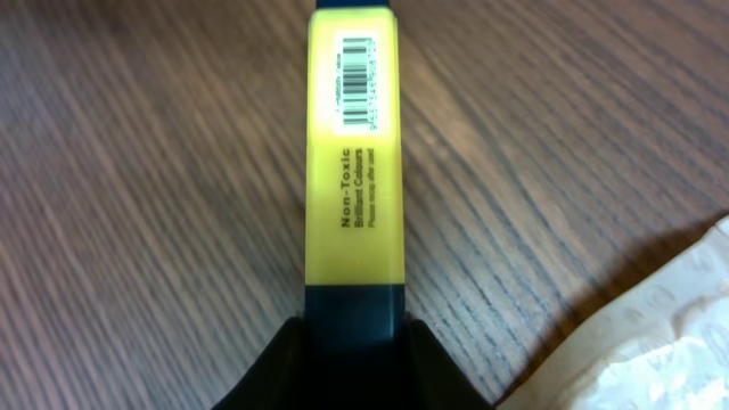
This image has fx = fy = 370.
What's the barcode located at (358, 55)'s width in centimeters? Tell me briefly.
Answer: A gripper closing on the barcode located at (358, 55) needs an opening of about 1.0 centimeters.
